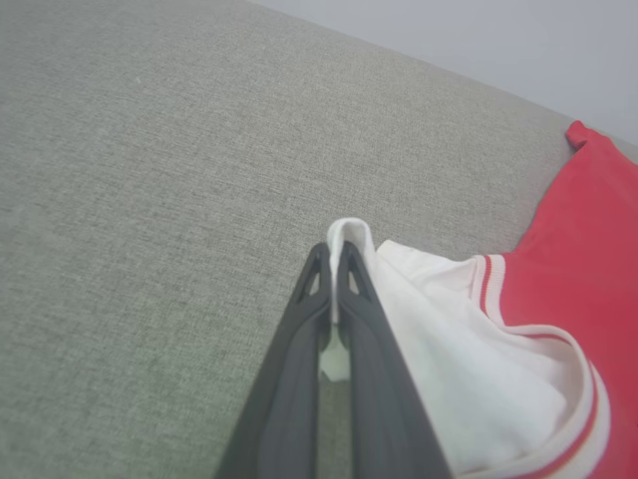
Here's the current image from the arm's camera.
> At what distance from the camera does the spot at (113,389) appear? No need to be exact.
12 cm
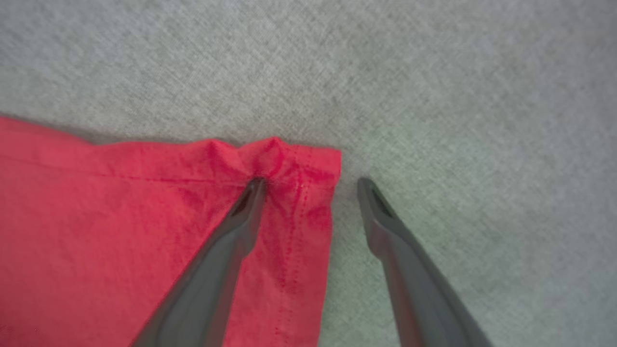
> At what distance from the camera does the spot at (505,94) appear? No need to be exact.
8 cm
